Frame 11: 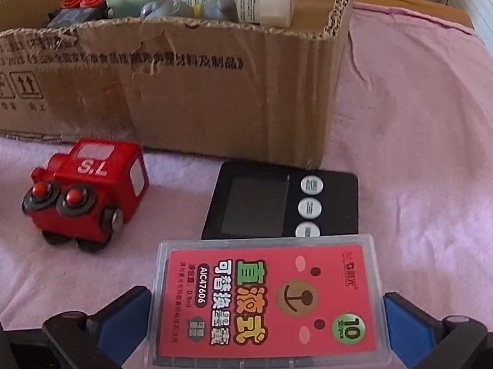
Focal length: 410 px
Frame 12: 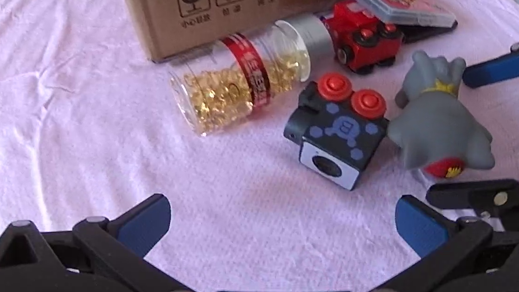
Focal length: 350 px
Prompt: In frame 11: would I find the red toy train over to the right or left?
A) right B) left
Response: B

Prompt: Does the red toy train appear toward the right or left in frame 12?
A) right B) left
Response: A

